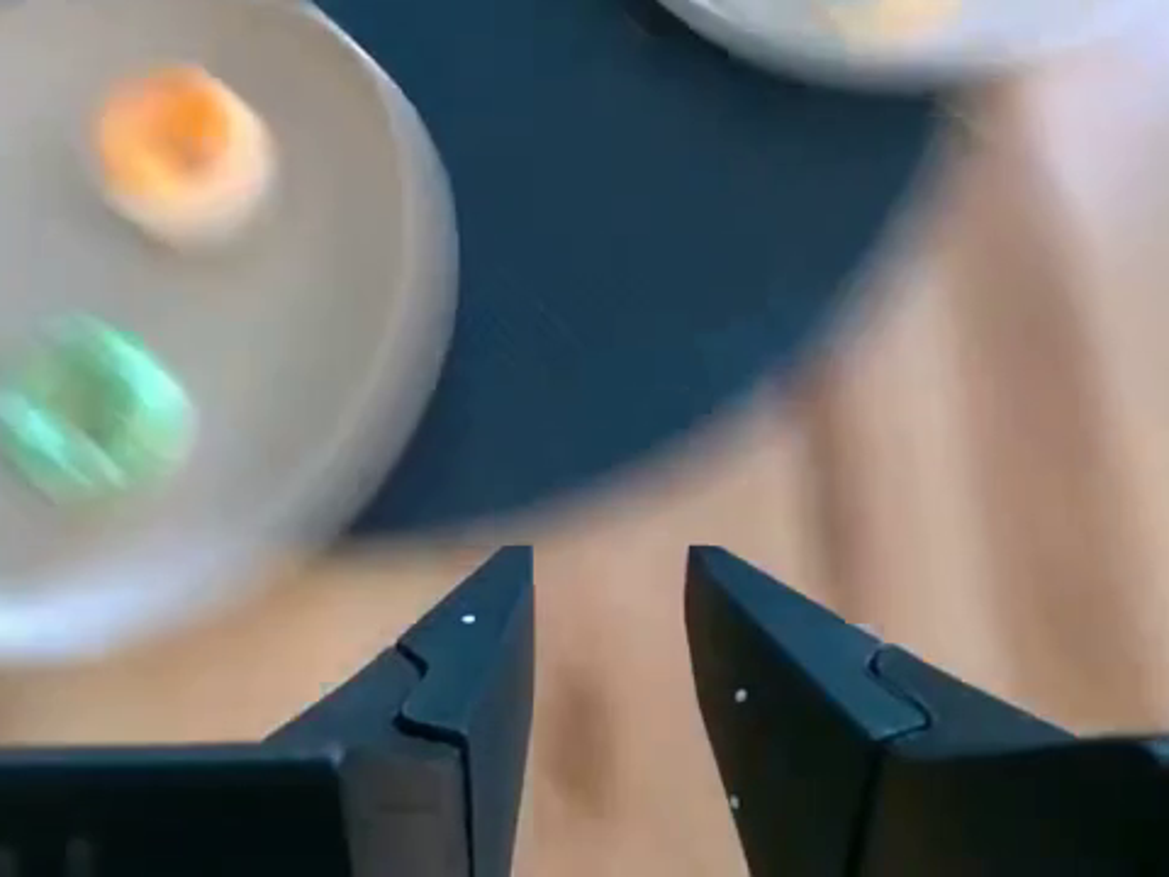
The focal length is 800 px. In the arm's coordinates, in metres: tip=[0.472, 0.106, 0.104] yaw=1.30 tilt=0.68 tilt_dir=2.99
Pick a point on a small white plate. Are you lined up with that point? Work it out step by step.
Small white plate: at (892, 62)
Where the gripper would land if lowered straight down: (623, 634)
Error right in the image ≈ 0.082 m
Error up in the image ≈ 0.159 m
Image right, in the arm's axes = (cos(yaw), sin(yaw)) = (cos(1.30), sin(1.30)) = (0.267, 0.964)
Image up, in the arm's axes = (-sin(yaw), cos(yaw)) = (-0.964, 0.267)
Move = error right × image right + error up × image up = 0.082 × (0.267, 0.964) + 0.159 × (-0.964, 0.267) = (-0.131, 0.122) m
Goal = tip + move = (0.472, 0.106) + (-0.131, 0.122) = (0.341, 0.228) m
Length of the move = √((-0.131)² + 0.122²) = 0.179 m
Lined up (within 0.02 m)? 0.179 ≥ 0.02, so no
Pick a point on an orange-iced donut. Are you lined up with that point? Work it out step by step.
Orange-iced donut: at (183, 144)
Where the gripper would land if lowered straight down: (623, 634)
Error right in the image ≈ -0.115 m
Error up in the image ≈ 0.127 m
Image right, in the arm's axes = (cos(yaw), sin(yaw)) = (cos(1.30), sin(1.30)) = (0.267, 0.964)
Image up, in the arm's axes = (-sin(yaw), cos(yaw)) = (-0.964, 0.267)
Move = error right × image right + error up × image up = -0.115 × (0.267, 0.964) + 0.127 × (-0.964, 0.267) = (-0.153, -0.077) m
Goal = tip + move = (0.472, 0.106) + (-0.153, -0.077) = (0.319, 0.029) m
Length of the move = √((-0.153)² + (-0.077)²) = 0.171 m
Lined up (within 0.02 m)? 0.171 ≥ 0.02, so no
